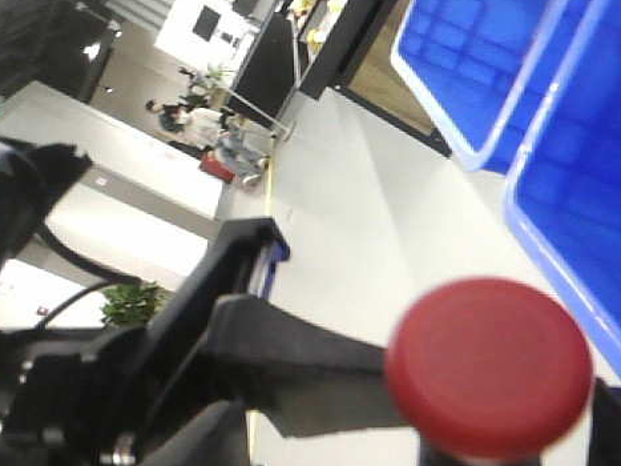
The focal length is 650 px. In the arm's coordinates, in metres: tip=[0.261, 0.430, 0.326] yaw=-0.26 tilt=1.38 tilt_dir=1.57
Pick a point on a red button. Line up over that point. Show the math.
Red button: at (491, 368)
Spot straight below the gripper: (422, 442)
Offset right in the picture ≈ 0.014 m
Offset up in the picture ≈ 0.010 m
Picture right, in the arm's axes = (cos(yaw), sin(yaw)) = (cos(-0.26), sin(-0.26)) = (0.966, -0.257)
Picture up, in the arm's axes = (-sin(yaw), cos(yaw)) = (0.257, 0.966)
Move = offset right × picture right + offset up × picture up = 0.014 × (0.966, -0.257) + 0.010 × (0.257, 0.966) = (0.016, 0.006) m
New position = tip + move = (0.261, 0.430) + (0.016, 0.006) = (0.277, 0.436) m
Distance to move = √(0.016² + 0.006²) = 0.017 m
Lined up before moving (within 0.02 m)? 0.017 < 0.02, so yes
